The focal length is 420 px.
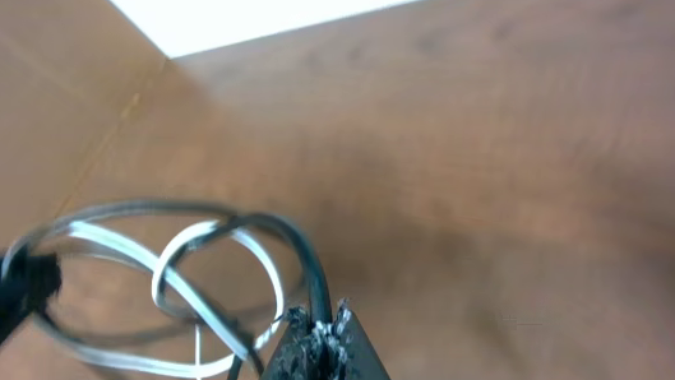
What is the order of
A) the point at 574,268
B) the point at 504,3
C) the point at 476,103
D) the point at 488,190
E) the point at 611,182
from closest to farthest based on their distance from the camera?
the point at 574,268 → the point at 611,182 → the point at 488,190 → the point at 476,103 → the point at 504,3

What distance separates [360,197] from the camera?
0.443 metres

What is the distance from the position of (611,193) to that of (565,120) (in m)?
0.082

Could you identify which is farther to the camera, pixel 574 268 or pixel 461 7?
pixel 461 7

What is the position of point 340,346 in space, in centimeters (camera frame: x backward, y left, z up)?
(-8.1, 0.0, -3.1)

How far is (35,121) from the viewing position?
2.605ft

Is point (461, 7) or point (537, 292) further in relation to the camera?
point (461, 7)

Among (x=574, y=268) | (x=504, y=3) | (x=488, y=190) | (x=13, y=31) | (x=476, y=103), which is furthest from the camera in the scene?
(x=13, y=31)

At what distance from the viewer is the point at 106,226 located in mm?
696

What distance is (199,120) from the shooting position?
72.9 cm

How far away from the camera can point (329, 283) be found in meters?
0.401

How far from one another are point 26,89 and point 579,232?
37.25 inches

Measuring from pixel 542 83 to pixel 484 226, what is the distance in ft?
0.523

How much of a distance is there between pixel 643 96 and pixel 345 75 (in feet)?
1.117

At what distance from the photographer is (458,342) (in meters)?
0.314

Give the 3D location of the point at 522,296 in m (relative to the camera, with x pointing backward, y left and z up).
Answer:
(-0.311, -0.136, -0.079)

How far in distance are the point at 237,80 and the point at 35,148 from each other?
17.63 inches

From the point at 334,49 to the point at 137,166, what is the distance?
16.92 inches

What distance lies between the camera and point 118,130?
907mm

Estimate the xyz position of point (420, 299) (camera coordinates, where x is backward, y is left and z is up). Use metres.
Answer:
(-0.348, -0.069, -0.091)

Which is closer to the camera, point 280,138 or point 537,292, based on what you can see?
point 537,292

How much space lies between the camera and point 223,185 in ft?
1.911

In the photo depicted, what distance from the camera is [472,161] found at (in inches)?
15.64
